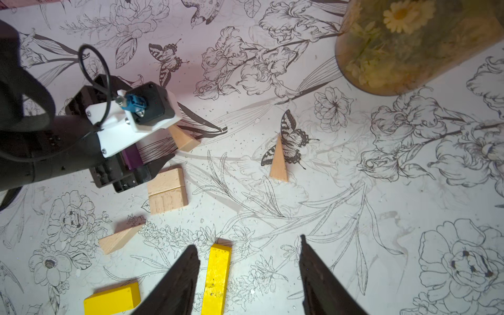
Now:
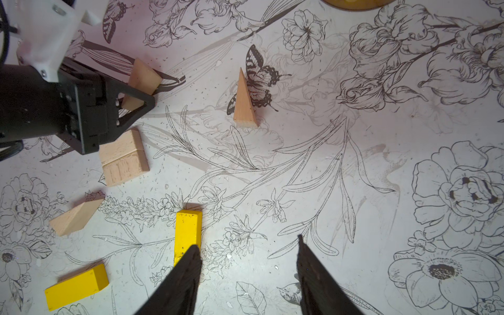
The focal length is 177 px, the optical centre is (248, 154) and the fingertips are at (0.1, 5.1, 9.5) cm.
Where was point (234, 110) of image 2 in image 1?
[269, 164]
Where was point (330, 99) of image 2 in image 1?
[352, 166]
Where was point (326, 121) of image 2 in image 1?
[347, 184]
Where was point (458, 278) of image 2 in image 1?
out of view
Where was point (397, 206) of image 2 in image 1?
[404, 268]
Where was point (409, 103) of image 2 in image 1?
[419, 179]
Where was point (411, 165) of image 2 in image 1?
[419, 233]
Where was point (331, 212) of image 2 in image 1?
[347, 265]
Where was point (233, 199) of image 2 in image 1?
[260, 240]
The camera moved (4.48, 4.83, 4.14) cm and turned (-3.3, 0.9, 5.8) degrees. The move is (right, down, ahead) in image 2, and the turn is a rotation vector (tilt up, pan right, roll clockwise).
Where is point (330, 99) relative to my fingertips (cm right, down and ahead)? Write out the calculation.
Same point in image 1: (352, 166)
Lens distortion: small, but non-square pixels can throw off triangulation
Estimated depth ≈ 21.6 cm
Right of the camera ≈ 10.1 cm
Down from the camera ≈ -6.2 cm
Offset = (right, down, depth) − fingertips = (10.1, -6.2, 21.6) − (0.1, 5.1, 9.5) = (10.0, -11.3, 12.1) cm
Between the fingers? no
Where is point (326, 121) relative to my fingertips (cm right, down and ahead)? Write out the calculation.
Same point in image 1: (347, 184)
Lens distortion: small, but non-square pixels can throw off triangulation
Estimated depth ≈ 21.5 cm
Right of the camera ≈ 9.5 cm
Down from the camera ≈ -3.7 cm
Offset = (right, down, depth) − fingertips = (9.5, -3.7, 21.5) − (0.1, 5.1, 9.5) = (9.4, -8.8, 12.0) cm
Between the fingers? no
